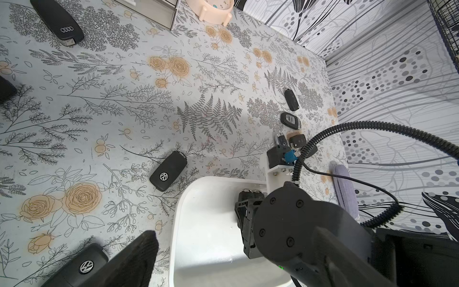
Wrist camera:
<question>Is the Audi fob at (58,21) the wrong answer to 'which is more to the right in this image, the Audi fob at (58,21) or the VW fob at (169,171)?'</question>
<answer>Yes.</answer>
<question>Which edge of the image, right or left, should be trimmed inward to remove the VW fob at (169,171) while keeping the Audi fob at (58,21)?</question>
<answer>Right.</answer>
